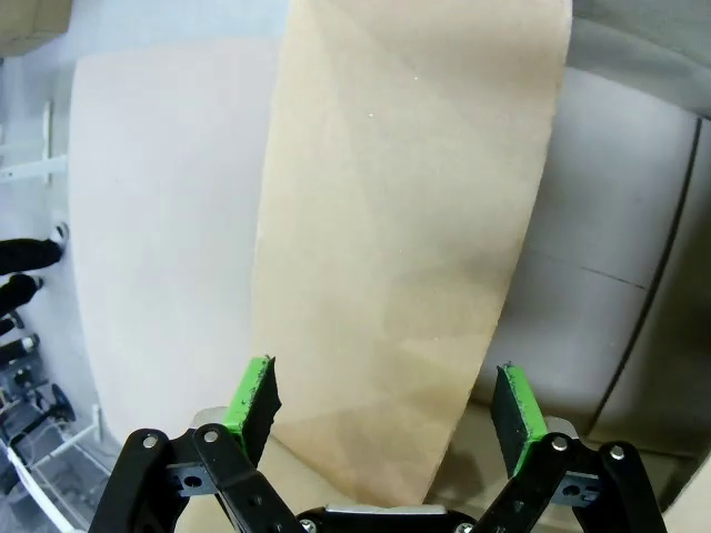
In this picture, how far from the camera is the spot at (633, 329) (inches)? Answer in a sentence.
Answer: The spot at (633, 329) has a depth from the camera of 9.0 inches.
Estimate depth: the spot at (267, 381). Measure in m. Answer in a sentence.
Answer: The range from the camera to the spot at (267, 381) is 0.132 metres.
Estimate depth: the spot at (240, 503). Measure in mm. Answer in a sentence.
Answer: The depth of the spot at (240, 503) is 73 millimetres.
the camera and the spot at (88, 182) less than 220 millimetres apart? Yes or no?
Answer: no
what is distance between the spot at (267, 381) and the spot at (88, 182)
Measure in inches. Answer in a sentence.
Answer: distance from the spot at (267, 381) to the spot at (88, 182) is roughly 16.4 inches
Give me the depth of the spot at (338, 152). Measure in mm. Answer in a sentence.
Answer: The spot at (338, 152) lies at roughly 155 millimetres from the camera.
